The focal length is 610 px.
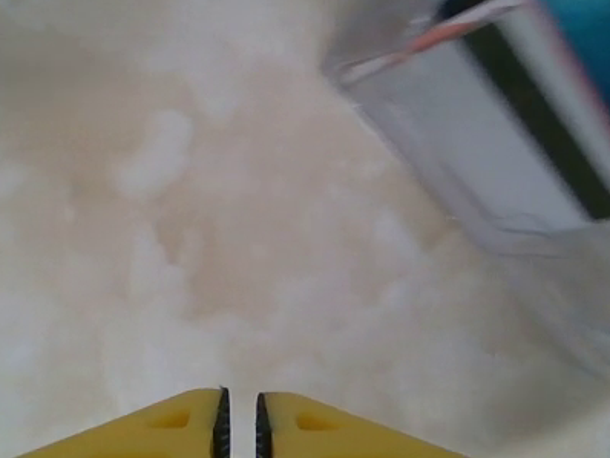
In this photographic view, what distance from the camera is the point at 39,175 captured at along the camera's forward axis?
141 millimetres

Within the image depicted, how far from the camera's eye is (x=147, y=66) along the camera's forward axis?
0.153m

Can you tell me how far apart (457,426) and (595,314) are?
0.298 ft

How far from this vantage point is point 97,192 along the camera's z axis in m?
0.150

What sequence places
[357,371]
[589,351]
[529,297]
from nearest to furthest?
[357,371]
[529,297]
[589,351]

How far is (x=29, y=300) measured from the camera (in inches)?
5.68

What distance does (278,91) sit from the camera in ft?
0.578

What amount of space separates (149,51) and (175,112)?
1.7cm

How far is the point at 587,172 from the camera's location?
19.0 centimetres

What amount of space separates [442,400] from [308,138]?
0.380ft

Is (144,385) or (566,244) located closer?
(144,385)

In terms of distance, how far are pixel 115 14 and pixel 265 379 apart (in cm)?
11.5

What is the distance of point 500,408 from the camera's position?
0.256 metres

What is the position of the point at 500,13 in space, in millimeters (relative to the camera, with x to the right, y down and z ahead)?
(49, -55, 156)

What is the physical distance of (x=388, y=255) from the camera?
210mm

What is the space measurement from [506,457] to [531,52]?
174 mm

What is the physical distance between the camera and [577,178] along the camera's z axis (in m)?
0.192

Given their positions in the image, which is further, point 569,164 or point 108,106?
point 569,164

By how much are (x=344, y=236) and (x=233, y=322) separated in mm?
46

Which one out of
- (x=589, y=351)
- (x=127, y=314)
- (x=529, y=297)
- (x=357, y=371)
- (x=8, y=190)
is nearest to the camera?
(x=8, y=190)

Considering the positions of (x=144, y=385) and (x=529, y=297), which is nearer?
(x=144, y=385)

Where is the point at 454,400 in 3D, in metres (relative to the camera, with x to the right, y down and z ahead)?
(0.056, 0.065, 0.239)

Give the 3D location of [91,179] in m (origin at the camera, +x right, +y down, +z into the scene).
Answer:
(-0.054, -0.012, 0.149)
